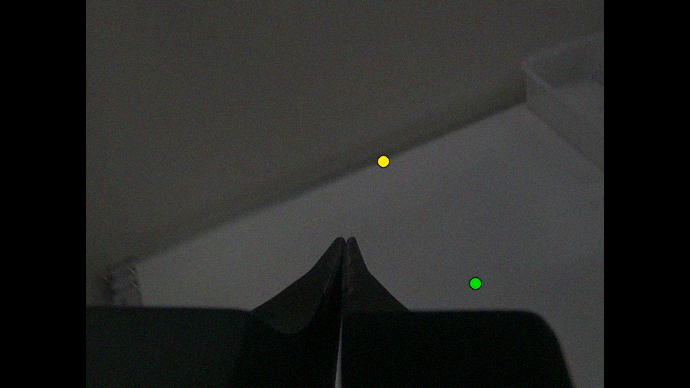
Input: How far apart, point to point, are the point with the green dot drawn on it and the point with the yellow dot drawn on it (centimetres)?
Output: 30.9 centimetres
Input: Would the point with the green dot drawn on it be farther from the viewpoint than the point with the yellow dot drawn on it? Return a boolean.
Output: False
